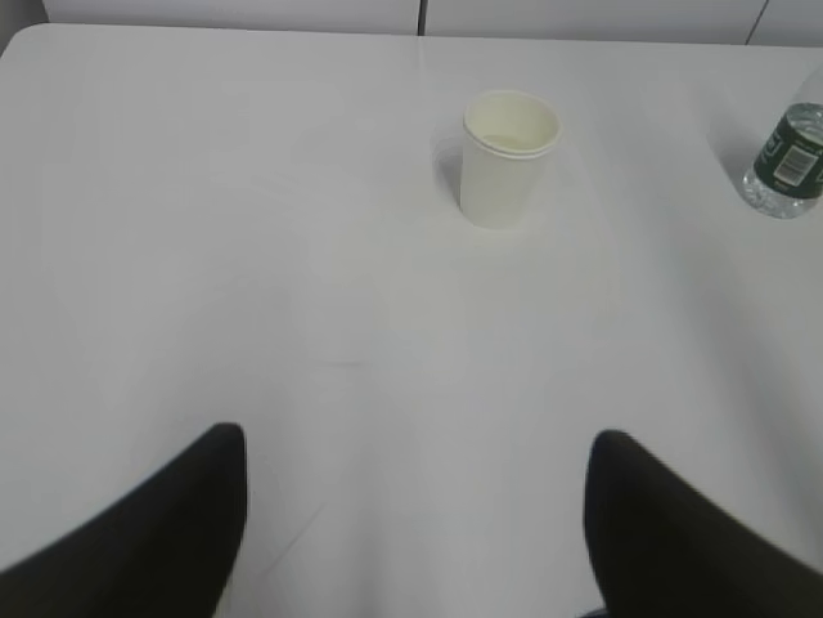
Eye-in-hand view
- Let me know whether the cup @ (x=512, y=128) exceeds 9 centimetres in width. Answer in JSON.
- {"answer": false}
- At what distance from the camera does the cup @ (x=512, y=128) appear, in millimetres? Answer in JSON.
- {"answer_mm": 475}
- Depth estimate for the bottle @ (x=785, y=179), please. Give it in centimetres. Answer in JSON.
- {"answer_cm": 50.3}
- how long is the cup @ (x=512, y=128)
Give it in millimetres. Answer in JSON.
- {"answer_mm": 100}
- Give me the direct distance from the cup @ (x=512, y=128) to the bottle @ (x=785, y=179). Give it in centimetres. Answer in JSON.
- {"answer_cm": 22.3}
